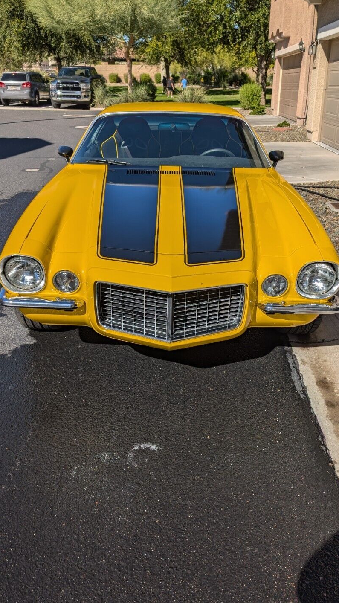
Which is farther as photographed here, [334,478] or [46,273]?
[46,273]

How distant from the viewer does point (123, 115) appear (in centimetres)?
464

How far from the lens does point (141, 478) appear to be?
2568mm

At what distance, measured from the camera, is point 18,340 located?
3.87 m

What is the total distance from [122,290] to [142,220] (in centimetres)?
56

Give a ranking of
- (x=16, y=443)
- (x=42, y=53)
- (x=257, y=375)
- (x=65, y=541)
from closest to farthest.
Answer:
(x=65, y=541) < (x=16, y=443) < (x=257, y=375) < (x=42, y=53)

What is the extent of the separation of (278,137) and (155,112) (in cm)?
1139

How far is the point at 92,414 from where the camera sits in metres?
3.04

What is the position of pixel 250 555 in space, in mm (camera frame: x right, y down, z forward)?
(347, 1084, 2151)

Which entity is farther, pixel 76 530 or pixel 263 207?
pixel 263 207

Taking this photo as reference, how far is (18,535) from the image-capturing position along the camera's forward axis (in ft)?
7.38

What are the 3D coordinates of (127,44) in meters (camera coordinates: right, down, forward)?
(-2.56, -15.56, 29.77)

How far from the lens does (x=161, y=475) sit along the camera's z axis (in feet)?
8.50

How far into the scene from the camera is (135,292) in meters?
2.92

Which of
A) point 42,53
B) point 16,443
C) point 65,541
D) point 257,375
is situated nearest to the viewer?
point 65,541

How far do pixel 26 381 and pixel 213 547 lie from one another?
172 centimetres

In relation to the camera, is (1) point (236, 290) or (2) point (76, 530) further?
(1) point (236, 290)

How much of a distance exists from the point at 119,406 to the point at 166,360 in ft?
2.02

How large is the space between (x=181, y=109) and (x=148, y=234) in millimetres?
2170

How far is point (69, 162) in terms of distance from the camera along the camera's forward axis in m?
4.37

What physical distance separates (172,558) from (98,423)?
101cm

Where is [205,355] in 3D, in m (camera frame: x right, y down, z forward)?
(0.26, 0.39, 3.66)

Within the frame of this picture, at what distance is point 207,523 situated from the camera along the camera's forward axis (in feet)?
7.58
